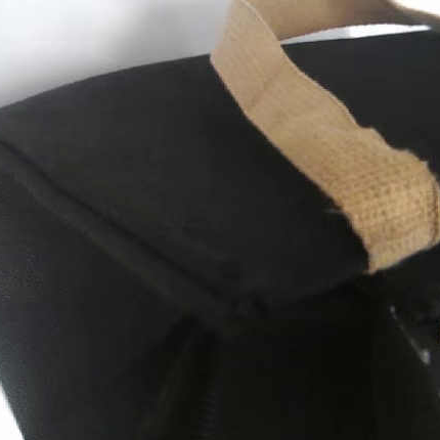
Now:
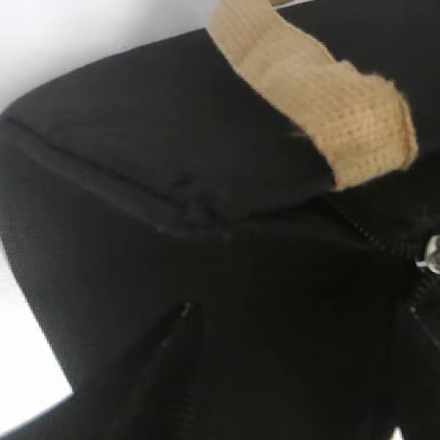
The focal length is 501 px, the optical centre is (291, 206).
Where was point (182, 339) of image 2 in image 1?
on the gripper
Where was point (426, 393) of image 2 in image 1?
on the gripper
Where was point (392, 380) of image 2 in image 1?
on the gripper
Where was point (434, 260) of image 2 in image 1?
out of view
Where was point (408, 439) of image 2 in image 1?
on the gripper
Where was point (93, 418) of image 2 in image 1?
on the gripper
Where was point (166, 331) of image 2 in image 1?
on the gripper
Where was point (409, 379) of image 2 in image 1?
on the gripper
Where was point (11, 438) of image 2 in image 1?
on the gripper
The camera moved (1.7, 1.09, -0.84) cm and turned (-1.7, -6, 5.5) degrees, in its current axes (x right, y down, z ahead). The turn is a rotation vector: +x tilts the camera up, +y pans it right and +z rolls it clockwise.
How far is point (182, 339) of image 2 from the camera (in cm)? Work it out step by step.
Match in image 1: it moves with the camera, so can't triangulate
Depth by eye ~ 9.9 cm
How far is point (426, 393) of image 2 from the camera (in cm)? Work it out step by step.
Match in image 1: it moves with the camera, so can't triangulate
Depth by eye ~ 9.6 cm
